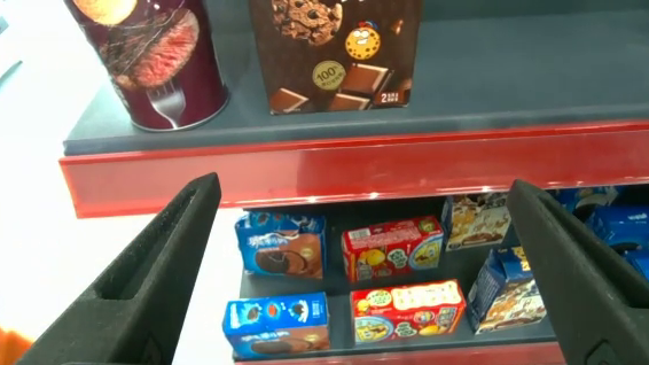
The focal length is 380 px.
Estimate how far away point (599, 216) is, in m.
0.506
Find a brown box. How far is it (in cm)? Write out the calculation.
Position in the image: (334, 52)
Opposite edges: (259, 57), (414, 57)
Apparent span = 414 - 259 = 155 px
Real span ≈ 8.5 cm
Distance = focal length · real span / apparent span = 380 · 8.5 / 155 = 20.8 cm
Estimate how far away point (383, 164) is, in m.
0.225
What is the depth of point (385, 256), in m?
0.552
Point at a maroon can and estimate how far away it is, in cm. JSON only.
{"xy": [155, 57], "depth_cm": 19.8}
